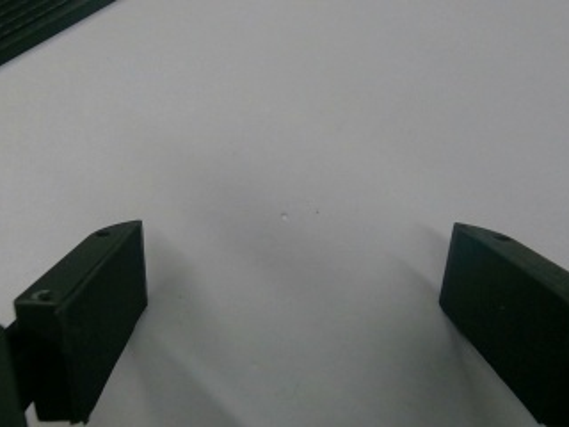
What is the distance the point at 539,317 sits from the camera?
0.068m

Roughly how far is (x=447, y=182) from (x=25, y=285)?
129 mm

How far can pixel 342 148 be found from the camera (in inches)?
5.14

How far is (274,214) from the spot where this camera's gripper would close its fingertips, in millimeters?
8

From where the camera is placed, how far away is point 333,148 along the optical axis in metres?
0.130

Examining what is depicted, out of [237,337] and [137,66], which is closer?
[237,337]

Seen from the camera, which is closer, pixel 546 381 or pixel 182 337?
pixel 546 381

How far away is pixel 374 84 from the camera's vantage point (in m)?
0.145

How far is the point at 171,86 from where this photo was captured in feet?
0.453

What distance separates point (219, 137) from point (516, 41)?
0.417 ft

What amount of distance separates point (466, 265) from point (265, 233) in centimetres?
5.3

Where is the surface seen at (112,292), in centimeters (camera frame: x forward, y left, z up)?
(7.2, 3.3, -1.5)

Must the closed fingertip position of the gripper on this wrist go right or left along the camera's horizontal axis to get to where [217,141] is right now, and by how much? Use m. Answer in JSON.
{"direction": "left", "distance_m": 0.023}

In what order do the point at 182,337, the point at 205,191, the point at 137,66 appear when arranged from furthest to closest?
1. the point at 137,66
2. the point at 205,191
3. the point at 182,337

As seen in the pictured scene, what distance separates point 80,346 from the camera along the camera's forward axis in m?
0.062

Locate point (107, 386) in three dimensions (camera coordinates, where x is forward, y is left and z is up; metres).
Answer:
(0.092, 0.044, -0.043)

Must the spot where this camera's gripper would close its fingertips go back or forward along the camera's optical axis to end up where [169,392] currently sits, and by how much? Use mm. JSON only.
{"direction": "back", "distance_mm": 20}

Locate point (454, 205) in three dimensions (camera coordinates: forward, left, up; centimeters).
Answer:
(12.4, -5.2, 0.3)

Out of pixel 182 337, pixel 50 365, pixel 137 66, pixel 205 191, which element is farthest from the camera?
pixel 137 66

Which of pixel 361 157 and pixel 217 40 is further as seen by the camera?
pixel 217 40

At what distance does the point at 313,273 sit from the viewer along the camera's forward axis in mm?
110

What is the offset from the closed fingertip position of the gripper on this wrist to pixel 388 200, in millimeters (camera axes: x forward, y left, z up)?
(10, -32, 11)

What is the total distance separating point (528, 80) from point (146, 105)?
14.2 cm

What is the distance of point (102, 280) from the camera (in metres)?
0.068

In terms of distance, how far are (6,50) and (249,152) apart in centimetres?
10.3

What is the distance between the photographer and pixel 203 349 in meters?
0.098

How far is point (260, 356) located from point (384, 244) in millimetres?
48
